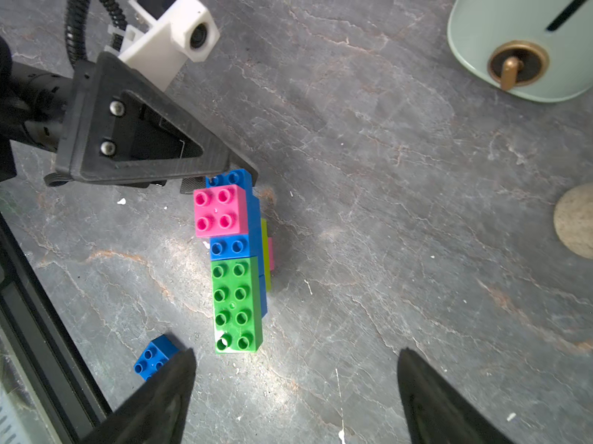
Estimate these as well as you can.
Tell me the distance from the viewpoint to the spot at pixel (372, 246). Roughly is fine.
10 inches
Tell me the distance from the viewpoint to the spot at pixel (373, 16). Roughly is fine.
11 inches
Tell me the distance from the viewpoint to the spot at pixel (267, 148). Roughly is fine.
11 inches
